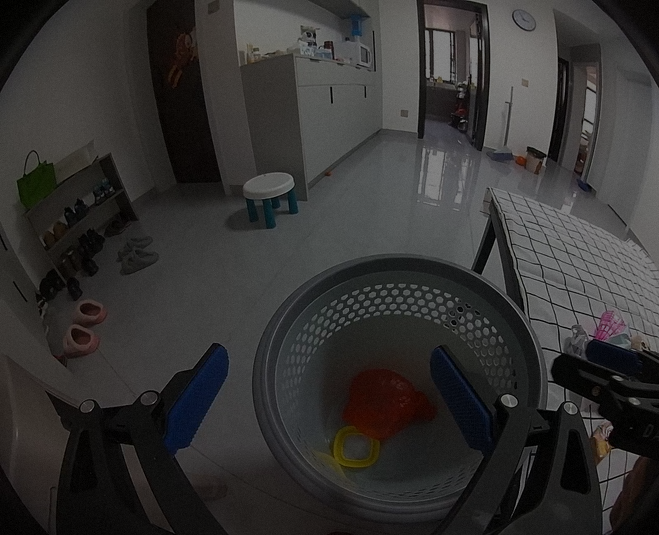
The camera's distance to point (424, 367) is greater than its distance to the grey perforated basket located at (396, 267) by 0.055m.
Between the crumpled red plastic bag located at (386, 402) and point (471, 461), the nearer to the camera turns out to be point (471, 461).
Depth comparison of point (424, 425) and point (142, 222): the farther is point (142, 222).
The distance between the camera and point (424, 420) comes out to 0.338m.
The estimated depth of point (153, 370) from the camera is 0.658m.
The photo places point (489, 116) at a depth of 2.051m.
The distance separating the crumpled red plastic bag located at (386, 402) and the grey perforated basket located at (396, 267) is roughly 0.204m.
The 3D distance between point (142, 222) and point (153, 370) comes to 1.363m.
